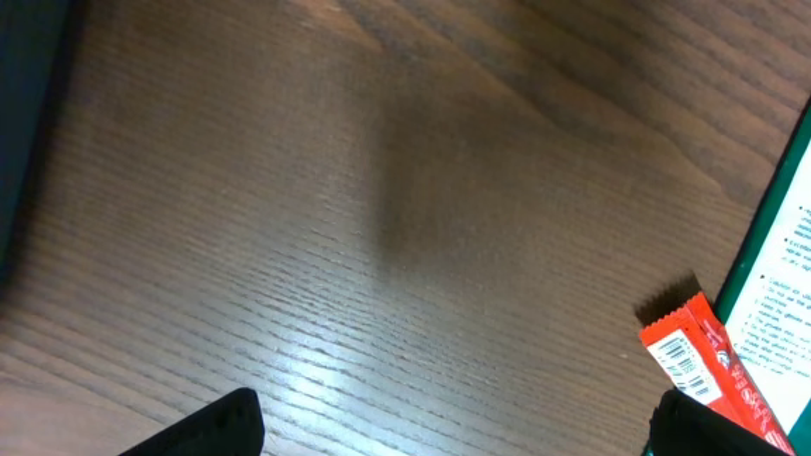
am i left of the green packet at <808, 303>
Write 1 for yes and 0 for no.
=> 1
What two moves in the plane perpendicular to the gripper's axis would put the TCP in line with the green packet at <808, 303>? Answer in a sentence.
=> The alignment correction needed for the green packet at <808, 303> in gripper coordinates is 15.3 centimeters to the right and 3.3 centimeters down.
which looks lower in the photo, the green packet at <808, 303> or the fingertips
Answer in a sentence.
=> The fingertips are lower in the photo.
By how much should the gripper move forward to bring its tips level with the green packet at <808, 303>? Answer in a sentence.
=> Measured along the approach axis, the fingertips are short of the green packet at <808, 303> by 9.6 centimeters.
